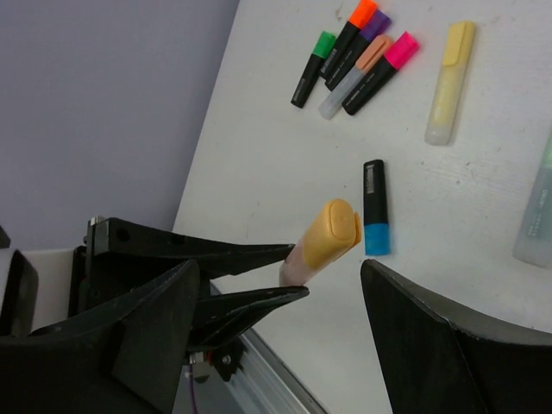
Operator: is the mint pen at 533,241 sitting to the right of the fingers?
A. No
B. Yes
Robot: B
Operator: Is the blocky bright blue cap at 376,233 located right of the jaws in this frame?
A. No
B. Yes
Robot: B
